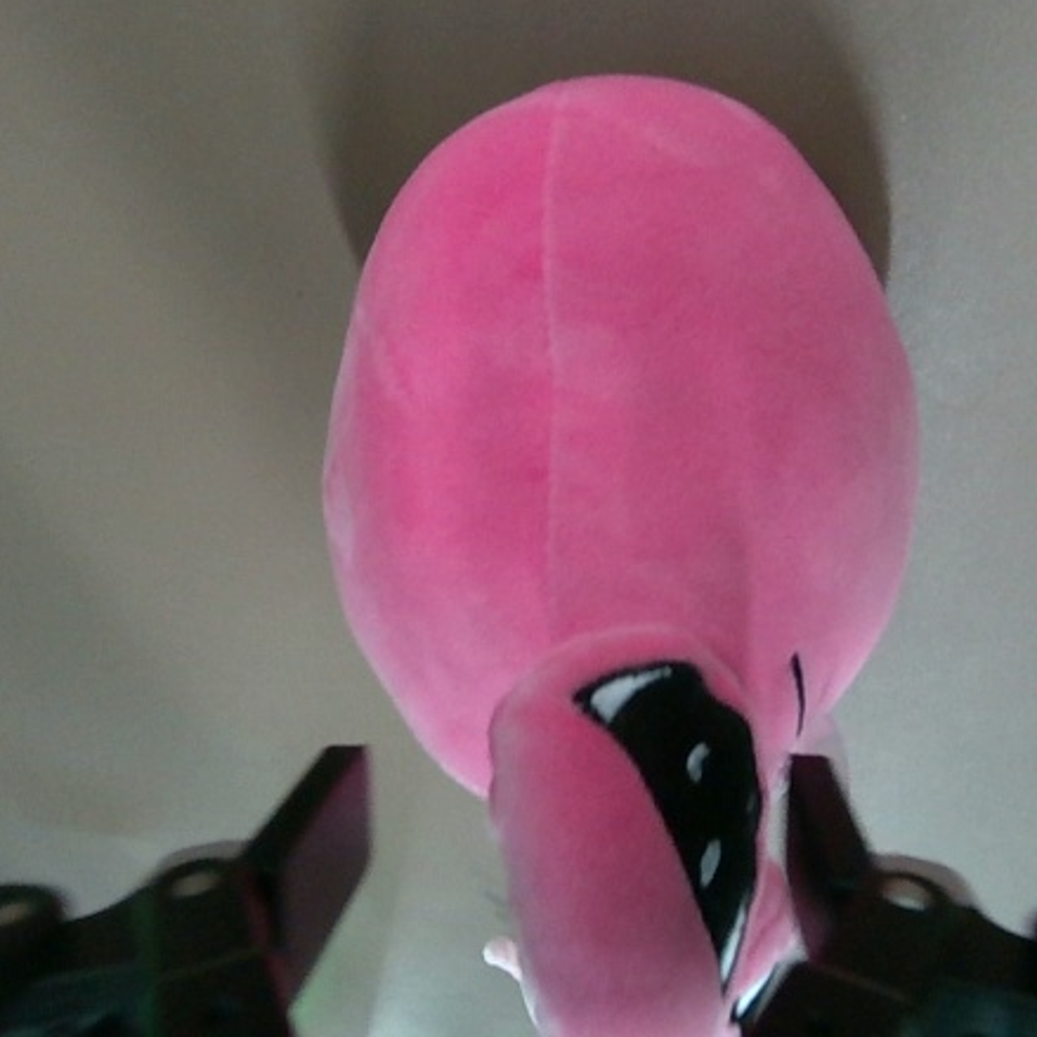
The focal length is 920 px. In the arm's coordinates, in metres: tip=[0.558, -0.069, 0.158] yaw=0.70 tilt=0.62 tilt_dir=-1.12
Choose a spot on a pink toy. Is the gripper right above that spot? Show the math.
Pink toy: at (617, 492)
Going straight down, the gripper lands at: (678, 375)
Gap right in the image ≈ 0.006 m (as if seen from straight overhead; perspective puts the point's pixel left of the landing spot)
Gap up in the image ≈ 0.059 m (as if seen from straight overhead; perspective puts the point's pixel below the landing spot)
Image right, in the arm's axes = (cos(yaw), sin(yaw)) = (cos(0.70), sin(0.70)) = (0.765, 0.644)
Image up, in the arm's axes = (-sin(yaw), cos(yaw)) = (-0.644, 0.765)
Move = gap right × image right + gap up × image up = 0.006 × (0.765, 0.644) + 0.059 × (-0.644, 0.765) = (-0.033, 0.049) m
New position = tip + move = (0.558, -0.069) + (-0.033, 0.049) = (0.525, -0.020) m
Distance to move = √((-0.033)² + 0.049²) = 0.059 m
Lined up (within 0.02 m)? 0.059 ≥ 0.02, so no
